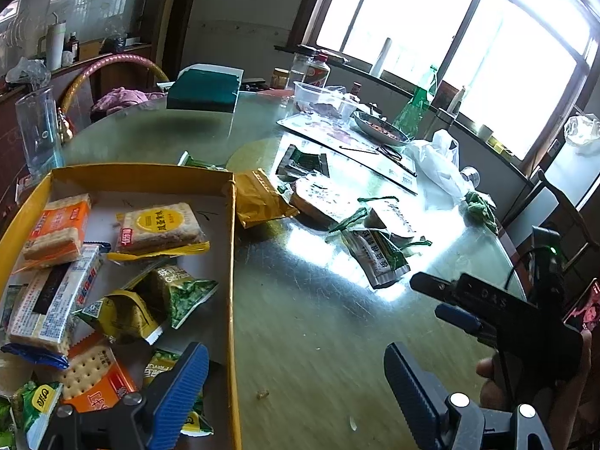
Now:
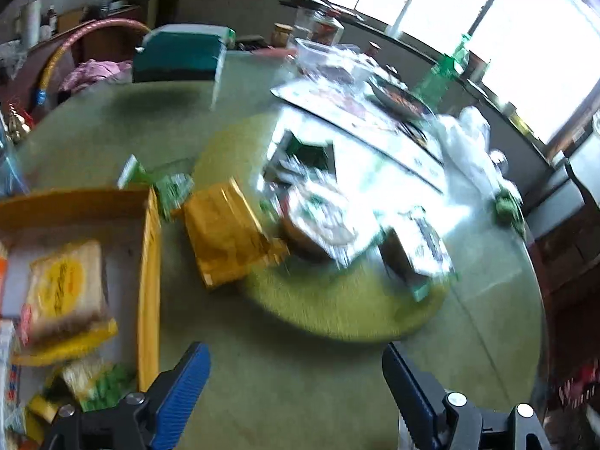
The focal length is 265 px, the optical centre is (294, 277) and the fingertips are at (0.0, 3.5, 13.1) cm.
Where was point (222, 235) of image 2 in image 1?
[256, 197]
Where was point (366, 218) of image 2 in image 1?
[352, 200]
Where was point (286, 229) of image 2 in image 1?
[296, 202]
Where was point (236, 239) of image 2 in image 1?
[265, 201]
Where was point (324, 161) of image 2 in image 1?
[319, 167]
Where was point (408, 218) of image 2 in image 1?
[383, 201]
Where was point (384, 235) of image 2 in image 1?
[366, 211]
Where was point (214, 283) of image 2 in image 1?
[248, 227]
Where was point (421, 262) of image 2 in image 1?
[394, 227]
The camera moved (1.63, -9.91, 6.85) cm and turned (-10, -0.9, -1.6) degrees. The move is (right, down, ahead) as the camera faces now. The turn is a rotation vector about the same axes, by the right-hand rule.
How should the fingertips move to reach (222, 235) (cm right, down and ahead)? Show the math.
Match in image 1: (256, 197)
Lens distortion: small
Without the rotation = (256, 197) rotated by (10, 0.9, 1.6) degrees = (261, 142)
Parallax in y = 142 - 235 = -93 px
Pixels from centre = 142 - 277 = -135 px
Depth = (focal length · move down - pixels from centre · move ahead) / parallax = (265 · (-9.91) - (-135) · 6.85) / (-93) = (-2626.15 - (-924.75)) / (-93) = -1701.4 / (-93) = 18.3 cm
Right of the camera ≈ -5.2 cm
Down from the camera ≈ -3.0 cm
From the fingertips = (right, down, depth) - fingertips = (-5.2, -3.0, 18.3) - (0.0, 3.5, 13.1) = (-5.2, -6.5, 5.2) cm
Is that point where the fingertips would close? no
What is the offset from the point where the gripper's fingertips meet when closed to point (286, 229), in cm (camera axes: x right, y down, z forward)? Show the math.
Match in image 1: (296, 202)
Lens distortion: small
Without the rotation = (296, 202) rotated by (10, 0.9, 1.6) degrees = (303, 149)
Parallax in y = 149 - 229 = -80 px
Pixels from centre = 149 - 277 = -128 px
Depth = (focal length · move down - pixels from centre · move ahead) / parallax = (265 · (-9.91) - (-128) · 6.85) / (-80) = (-2626.15 - (-876.8)) / (-80) = -1749.35 / (-80) = 21.9 cm
Right of the camera = (x - centre x) · depth / focal length = (286 - 294) · 21.9 / 265 = -0.7 cm
Down from the camera = (y - centre y) · depth / focal length = (229 - 277) · 21.9 / 265 = -4.0 cm
From the fingertips = (right, down, depth) - fingertips = (-0.7, -4.0, 21.9) - (0.0, 3.5, 13.1) = (-0.7, -7.5, 8.8) cm
Is that point where the fingertips would close? no
